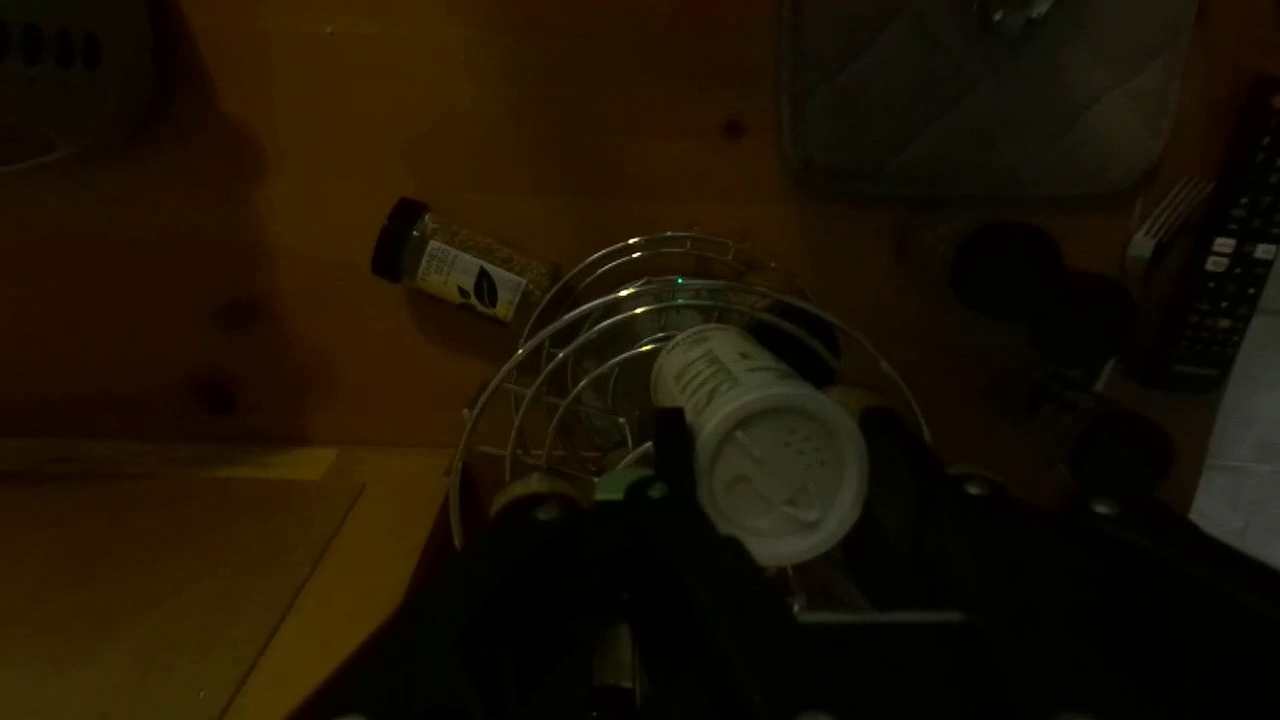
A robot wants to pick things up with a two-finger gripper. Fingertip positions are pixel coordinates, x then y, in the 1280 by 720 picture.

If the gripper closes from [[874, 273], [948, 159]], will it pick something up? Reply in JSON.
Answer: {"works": false, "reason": "misses"}

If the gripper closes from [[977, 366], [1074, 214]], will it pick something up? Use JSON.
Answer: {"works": true}

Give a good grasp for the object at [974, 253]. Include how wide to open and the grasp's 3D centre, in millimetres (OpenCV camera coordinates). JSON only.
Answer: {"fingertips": [[976, 336], [1057, 230]], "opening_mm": 62, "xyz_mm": [182, -40, 361]}

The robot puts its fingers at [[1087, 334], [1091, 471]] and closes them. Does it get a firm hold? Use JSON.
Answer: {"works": false, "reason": "blocked"}

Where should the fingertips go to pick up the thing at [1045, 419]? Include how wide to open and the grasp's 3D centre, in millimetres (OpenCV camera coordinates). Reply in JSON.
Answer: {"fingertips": [[1044, 479], [1138, 385]], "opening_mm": 66, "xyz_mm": [232, 36, 382]}

